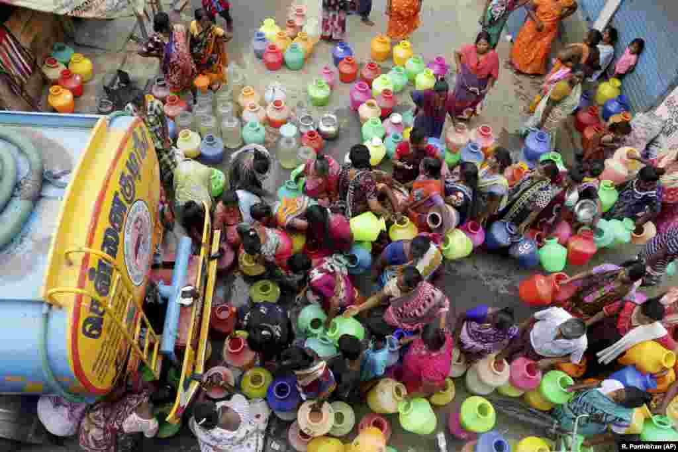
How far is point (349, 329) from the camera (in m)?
4.39
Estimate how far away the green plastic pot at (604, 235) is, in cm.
569.5
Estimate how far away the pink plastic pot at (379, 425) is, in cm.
411.3
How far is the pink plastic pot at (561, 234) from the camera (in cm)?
560.2
